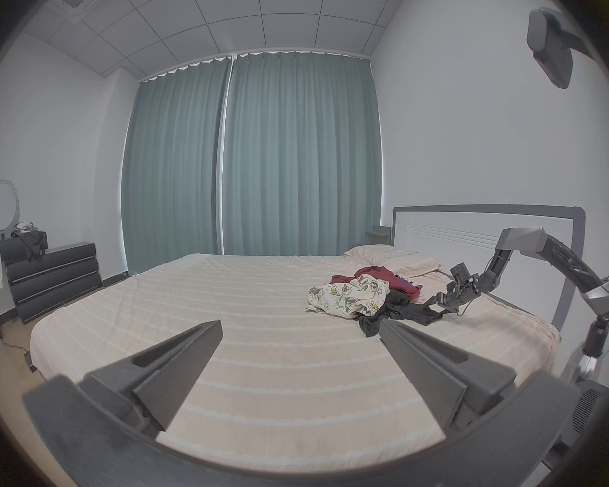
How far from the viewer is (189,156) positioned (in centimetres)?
159.9

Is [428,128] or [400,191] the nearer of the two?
[428,128]

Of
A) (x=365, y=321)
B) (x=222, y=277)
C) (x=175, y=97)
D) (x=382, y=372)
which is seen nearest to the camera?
(x=382, y=372)

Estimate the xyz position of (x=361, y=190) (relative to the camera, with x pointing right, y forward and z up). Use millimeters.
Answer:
(646, 1841, 595)

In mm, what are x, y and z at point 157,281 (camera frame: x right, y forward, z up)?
(-858, 804, -232)

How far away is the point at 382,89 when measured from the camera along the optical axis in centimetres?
145.4

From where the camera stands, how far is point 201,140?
1578 mm

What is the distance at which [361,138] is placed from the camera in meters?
1.72

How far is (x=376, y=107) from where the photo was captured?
1635 millimetres

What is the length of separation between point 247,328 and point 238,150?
1779 millimetres

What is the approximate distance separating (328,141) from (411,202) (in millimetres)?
1080

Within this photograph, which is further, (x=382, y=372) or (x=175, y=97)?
(x=175, y=97)

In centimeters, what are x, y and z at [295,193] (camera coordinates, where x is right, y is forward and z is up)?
(-9.7, 176.6, 52.3)

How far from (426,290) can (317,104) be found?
206.3cm

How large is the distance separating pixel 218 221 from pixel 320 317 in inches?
62.52

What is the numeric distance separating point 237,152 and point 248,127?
0.31 meters

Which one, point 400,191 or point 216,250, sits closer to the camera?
point 400,191

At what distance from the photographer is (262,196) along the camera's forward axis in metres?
1.75

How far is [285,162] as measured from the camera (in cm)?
170.4

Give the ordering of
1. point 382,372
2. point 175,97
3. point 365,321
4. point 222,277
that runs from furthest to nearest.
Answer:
point 175,97, point 222,277, point 365,321, point 382,372

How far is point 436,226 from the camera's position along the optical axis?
3.273ft

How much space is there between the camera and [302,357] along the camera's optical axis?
414 millimetres

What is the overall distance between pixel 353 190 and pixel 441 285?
1339mm
